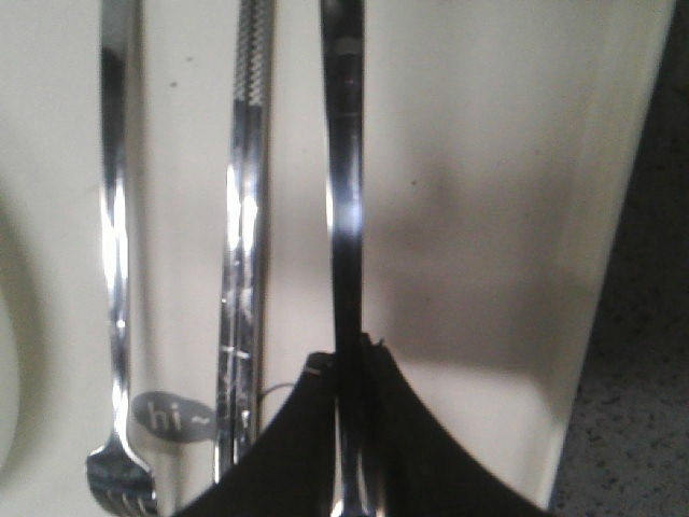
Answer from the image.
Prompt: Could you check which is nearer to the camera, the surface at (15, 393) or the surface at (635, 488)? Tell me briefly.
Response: Closer: the surface at (635, 488)

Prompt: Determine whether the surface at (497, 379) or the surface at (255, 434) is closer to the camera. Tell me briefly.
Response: The surface at (497, 379).

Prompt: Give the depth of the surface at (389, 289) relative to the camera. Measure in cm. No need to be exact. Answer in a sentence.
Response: It's 14cm away.

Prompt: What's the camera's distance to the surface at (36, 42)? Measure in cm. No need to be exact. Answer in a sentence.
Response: I'd estimate 15cm.

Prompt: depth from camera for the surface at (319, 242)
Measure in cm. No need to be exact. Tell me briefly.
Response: Roughly 14cm.

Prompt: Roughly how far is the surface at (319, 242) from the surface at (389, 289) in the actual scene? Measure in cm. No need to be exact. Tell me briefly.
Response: roughly 2cm

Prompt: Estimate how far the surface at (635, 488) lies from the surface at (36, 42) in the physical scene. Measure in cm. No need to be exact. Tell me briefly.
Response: approx 20cm

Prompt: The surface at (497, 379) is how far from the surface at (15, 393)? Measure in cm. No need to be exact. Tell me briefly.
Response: Somewhere around 15cm.

